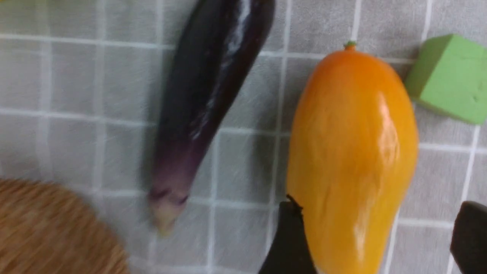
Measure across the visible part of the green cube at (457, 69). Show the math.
Real span ≈ 3.5 cm
Edge pixels: (439, 114), (470, 41)
Span in pixels = √((470 − 439)² + (114 − 41)²) = 79 px
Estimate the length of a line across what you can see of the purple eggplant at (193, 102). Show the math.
Real span ≈ 3.6 cm
Edge pixels: (164, 88), (223, 117)
Span in pixels = √((223 − 164)² + (117 − 88)²) = 66 px
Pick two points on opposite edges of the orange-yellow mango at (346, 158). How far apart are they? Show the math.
Real span ≈ 5.6 cm
Edge pixels: (289, 154), (416, 165)
Span in pixels = √((416 − 289)² + (165 − 154)²) = 127 px
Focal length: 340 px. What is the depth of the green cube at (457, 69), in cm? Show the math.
Distance = focal length × real span ÷ span in pixels = 340 × 3.5 ÷ 79 = 15.1 cm
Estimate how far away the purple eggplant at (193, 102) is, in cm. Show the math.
Distance = focal length × real span ÷ span in pixels = 340 × 3.6 ÷ 66 = 18.5 cm
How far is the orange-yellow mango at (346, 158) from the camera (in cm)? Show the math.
Distance = focal length × real span ÷ span in pixels = 340 × 5.6 ÷ 127 = 15.0 cm
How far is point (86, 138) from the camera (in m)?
0.215
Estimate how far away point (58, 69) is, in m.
0.209
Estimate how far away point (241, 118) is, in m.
0.202
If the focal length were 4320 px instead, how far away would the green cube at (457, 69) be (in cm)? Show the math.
Distance = focal length × real span ÷ span in pixels = 4320 × 3.5 ÷ 79 = 191.4 cm
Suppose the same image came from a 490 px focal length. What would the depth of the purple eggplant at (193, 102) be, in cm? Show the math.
Distance = focal length × real span ÷ span in pixels = 490 × 3.6 ÷ 66 = 26.7 cm
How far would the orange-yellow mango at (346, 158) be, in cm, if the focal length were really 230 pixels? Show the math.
Distance = focal length × real span ÷ span in pixels = 230 × 5.6 ÷ 127 = 10.1 cm
